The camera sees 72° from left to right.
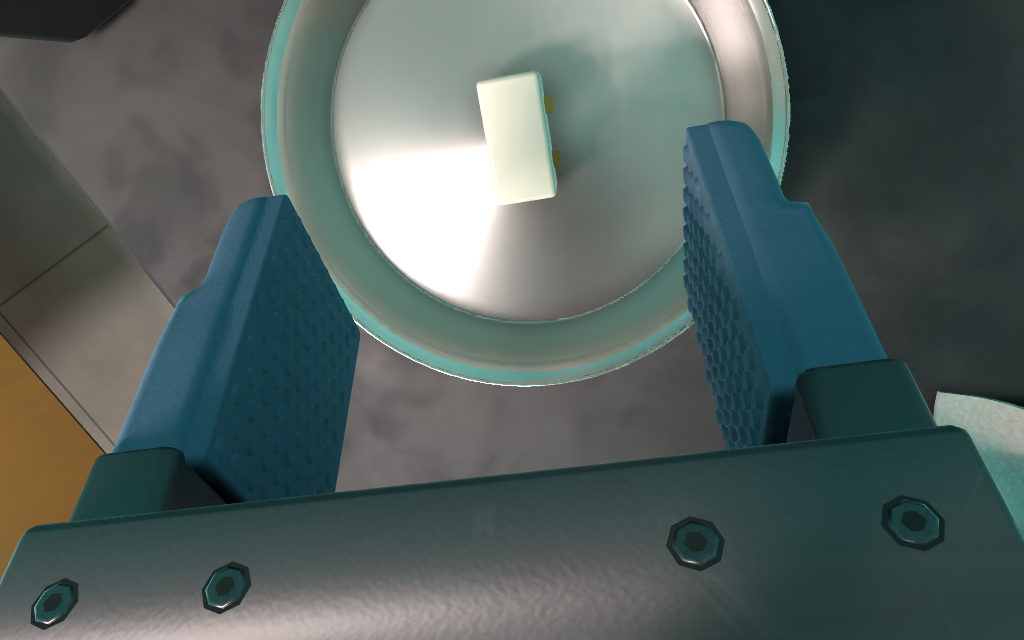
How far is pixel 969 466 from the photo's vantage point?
2.40 inches

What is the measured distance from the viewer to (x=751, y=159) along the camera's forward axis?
0.339 ft

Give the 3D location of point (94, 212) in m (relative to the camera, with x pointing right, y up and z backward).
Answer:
(-0.734, 0.189, -1.246)

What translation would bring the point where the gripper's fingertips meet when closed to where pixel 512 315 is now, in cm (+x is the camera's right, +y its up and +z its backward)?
(0.2, -1.2, -11.9)

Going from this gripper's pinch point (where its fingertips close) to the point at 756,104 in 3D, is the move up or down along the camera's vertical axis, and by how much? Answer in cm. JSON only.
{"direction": "up", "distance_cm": 4.8}

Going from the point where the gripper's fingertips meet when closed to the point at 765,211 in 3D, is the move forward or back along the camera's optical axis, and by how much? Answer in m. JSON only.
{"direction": "back", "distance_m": 0.035}

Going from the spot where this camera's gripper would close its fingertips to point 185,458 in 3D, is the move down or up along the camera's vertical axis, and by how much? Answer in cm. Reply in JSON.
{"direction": "down", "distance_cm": 3.1}

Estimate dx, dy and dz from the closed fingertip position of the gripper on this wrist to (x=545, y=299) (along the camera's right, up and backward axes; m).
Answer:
(0.014, -0.007, -0.116)

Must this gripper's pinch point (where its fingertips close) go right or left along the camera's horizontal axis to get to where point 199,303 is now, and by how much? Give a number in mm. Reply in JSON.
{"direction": "left", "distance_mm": 44}

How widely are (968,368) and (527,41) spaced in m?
0.194

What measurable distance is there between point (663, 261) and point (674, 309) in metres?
0.025

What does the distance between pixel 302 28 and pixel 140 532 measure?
0.555 ft

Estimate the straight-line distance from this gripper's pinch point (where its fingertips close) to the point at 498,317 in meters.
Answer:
0.120

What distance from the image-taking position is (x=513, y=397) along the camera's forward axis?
0.272 m

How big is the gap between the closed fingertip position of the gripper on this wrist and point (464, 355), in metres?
0.104

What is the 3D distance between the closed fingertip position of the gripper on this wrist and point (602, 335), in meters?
0.109

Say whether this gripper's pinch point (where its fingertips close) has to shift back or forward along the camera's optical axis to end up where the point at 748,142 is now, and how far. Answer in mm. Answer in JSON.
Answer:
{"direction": "back", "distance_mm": 24}

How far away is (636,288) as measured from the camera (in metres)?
0.243

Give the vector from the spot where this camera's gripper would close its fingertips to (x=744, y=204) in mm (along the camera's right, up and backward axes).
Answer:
(34, 2, 33)

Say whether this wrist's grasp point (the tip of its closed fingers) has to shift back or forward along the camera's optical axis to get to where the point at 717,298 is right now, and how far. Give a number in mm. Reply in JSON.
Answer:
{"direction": "back", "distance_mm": 29}
